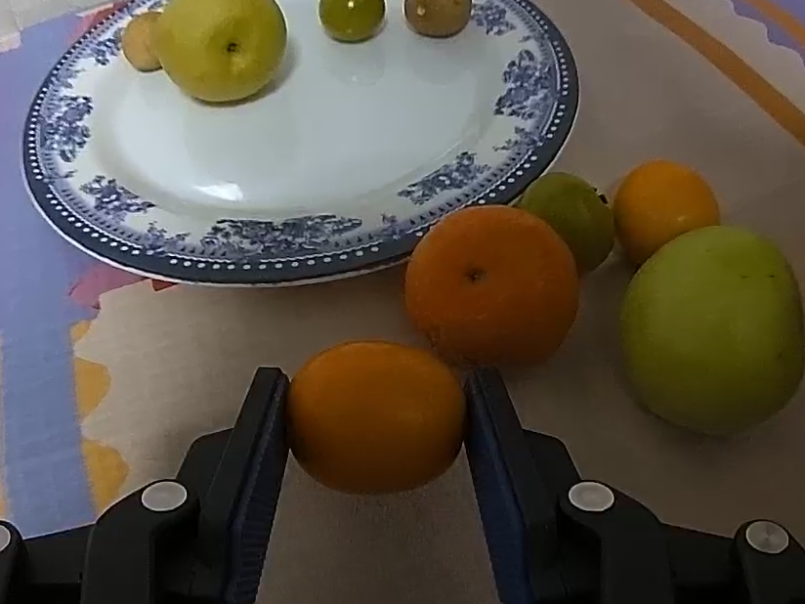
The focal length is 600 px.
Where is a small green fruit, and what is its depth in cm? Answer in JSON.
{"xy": [565, 200], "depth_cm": 15.6}
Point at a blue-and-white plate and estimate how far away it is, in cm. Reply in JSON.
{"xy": [325, 174], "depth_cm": 19.7}
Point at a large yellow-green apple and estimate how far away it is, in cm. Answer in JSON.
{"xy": [711, 311], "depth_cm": 11.1}
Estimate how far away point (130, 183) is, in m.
0.192
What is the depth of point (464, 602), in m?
0.112
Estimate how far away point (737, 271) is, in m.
0.113
